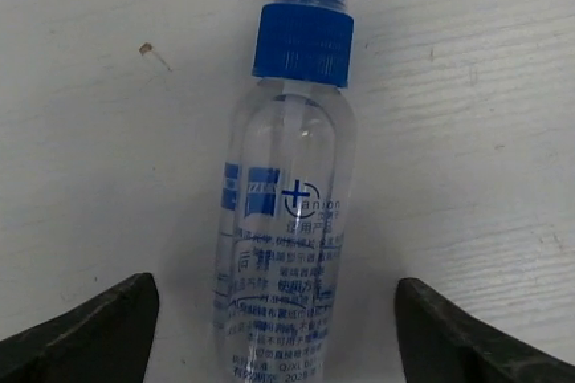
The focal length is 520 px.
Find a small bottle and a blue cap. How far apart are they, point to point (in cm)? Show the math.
Small bottle: at (290, 158), depth ≈ 12.0 cm
Blue cap: at (305, 39), depth ≈ 11.4 cm
Gap in the image plane ≈ 2.6 cm
Depth gap = 12.0 - 11.4 = 0.6 cm
Straight-line distance = sqrt(gap in the image plane^2 + depth gap^2) = sqrt(2.6^2 + 0.6^2) = 2.7 cm
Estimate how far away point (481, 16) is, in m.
0.133
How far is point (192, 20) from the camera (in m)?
0.138
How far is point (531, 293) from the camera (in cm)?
14.9
